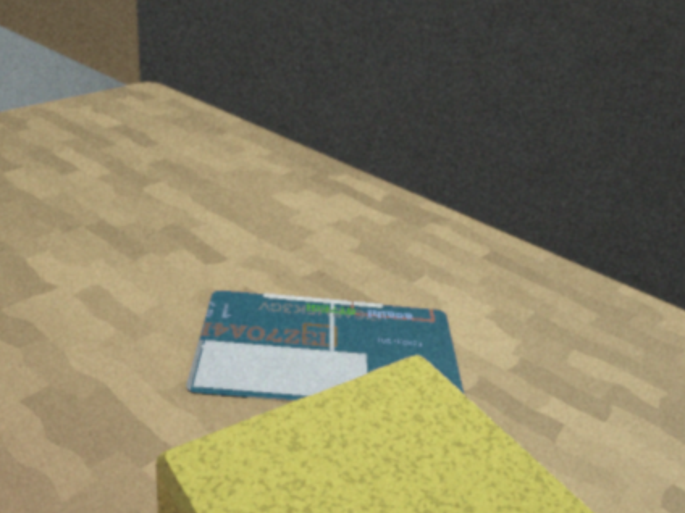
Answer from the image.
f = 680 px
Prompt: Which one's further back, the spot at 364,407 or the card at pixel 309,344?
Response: The card at pixel 309,344, I'd say.

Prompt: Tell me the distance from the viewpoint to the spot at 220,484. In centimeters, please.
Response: Estimated at 13.4 cm.

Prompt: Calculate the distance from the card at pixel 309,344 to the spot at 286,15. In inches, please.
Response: 24.7 in or so.

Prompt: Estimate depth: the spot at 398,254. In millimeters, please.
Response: It's roughly 286 mm from the lens.

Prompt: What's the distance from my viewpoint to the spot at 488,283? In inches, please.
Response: It's about 10.8 in away.

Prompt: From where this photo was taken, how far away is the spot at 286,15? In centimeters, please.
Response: 77.5 cm from the camera.

